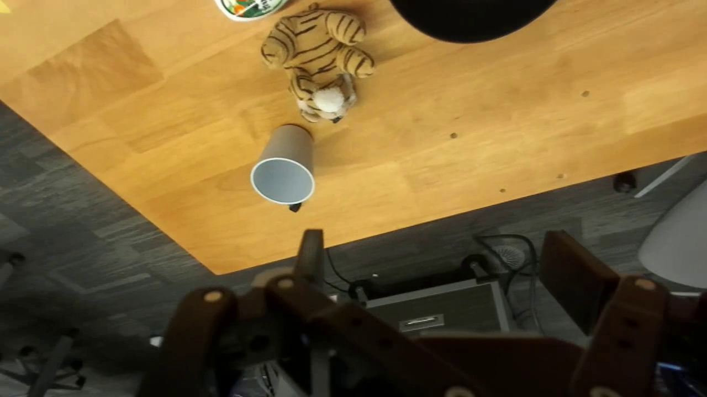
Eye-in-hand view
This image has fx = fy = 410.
Which way, left or right, should you tell someone standing in front of the camera and facing it to turn so the black bowl at (460, 21) is straight ahead?
Left.

After mirroring the image left-to-right, which would appear higher, the white cup at (280, 183) or the tiger plush toy at (307, 47)?
The tiger plush toy.

If the robot turned its wrist camera as little as possible so that the black bowl at (460, 21) ended up dead centre, would it turn left or right?
Right.

